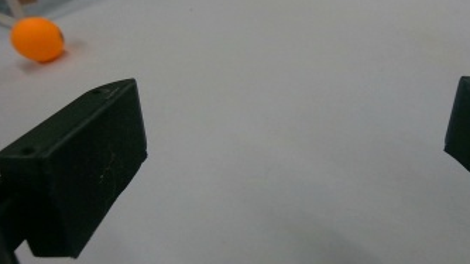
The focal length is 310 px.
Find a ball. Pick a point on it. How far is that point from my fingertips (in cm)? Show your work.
Where the fingertips would meet: pixel (297, 112), depth: about 11.2 cm
Ball: pixel (37, 40), depth: about 27.3 cm
Forward = object depth - fingertip depth = 27.3 - 11.2 = 16.1 cm
Right of the fingertips: about -22.0 cm
Down from the fingertips: about -5.5 cm
Distance = sqrt(forward^2 + right^2 + down^2) = sqrt(16.1^2 + (-22.0)^2 + (-5.5)^2) = 27.8 cm
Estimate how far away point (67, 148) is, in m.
0.059
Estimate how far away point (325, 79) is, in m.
0.227
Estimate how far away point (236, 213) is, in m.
0.154
